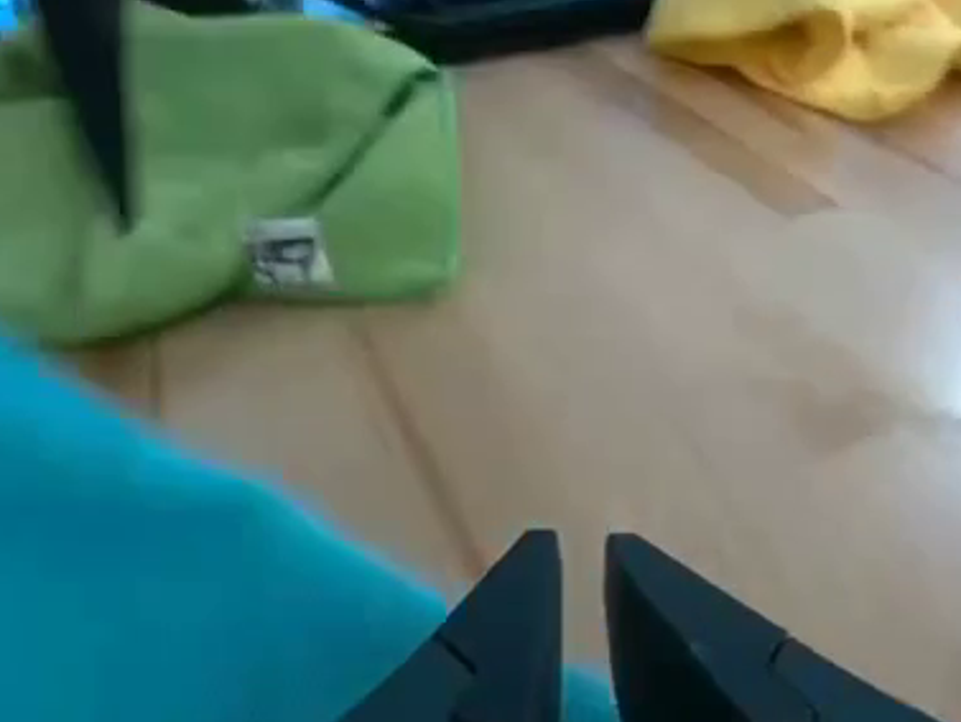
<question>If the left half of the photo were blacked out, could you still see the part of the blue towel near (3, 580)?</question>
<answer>no</answer>
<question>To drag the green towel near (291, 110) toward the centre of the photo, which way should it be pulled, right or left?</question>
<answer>right</answer>
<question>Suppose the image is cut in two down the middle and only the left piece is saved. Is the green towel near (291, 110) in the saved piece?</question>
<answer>yes</answer>
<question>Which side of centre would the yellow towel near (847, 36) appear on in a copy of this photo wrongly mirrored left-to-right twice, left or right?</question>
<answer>right</answer>
